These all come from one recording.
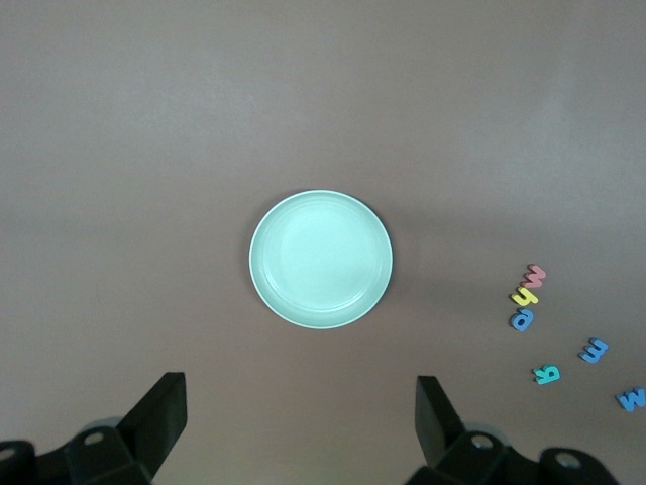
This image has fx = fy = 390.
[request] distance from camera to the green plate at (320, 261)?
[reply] roughly 56.9 cm
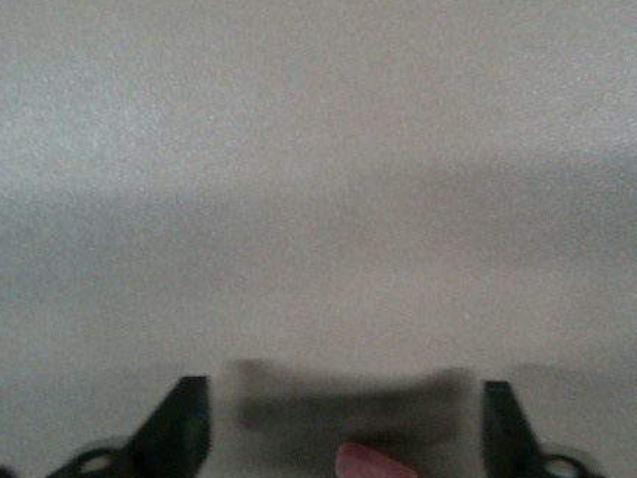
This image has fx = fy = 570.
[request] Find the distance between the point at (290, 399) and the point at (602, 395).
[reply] roughly 9.0 cm
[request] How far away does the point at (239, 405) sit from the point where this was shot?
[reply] roughly 17.1 cm
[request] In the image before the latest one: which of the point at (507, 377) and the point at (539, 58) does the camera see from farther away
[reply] the point at (507, 377)
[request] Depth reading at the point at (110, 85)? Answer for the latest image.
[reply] roughly 16.5 cm
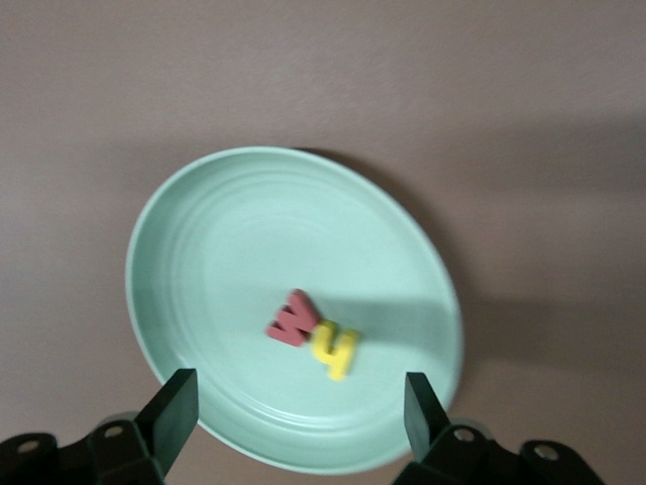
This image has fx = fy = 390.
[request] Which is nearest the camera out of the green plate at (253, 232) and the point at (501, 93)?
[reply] the point at (501, 93)
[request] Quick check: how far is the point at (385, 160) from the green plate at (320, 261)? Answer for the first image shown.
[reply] roughly 17.0 cm
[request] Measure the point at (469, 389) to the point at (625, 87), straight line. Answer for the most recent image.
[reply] roughly 16.5 cm
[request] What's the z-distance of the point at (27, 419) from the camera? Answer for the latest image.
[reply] roughly 37.2 cm
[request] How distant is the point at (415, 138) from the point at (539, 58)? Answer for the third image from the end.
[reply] roughly 19.0 cm
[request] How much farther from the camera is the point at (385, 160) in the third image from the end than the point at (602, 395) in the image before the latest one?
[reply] 38.5 cm
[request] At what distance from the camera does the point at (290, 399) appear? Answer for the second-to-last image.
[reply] roughly 16.9 cm
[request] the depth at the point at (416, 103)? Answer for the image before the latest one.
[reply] roughly 15.4 cm
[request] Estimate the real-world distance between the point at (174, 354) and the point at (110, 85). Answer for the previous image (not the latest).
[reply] roughly 7.9 cm
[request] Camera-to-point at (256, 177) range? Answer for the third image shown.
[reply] roughly 21.5 cm
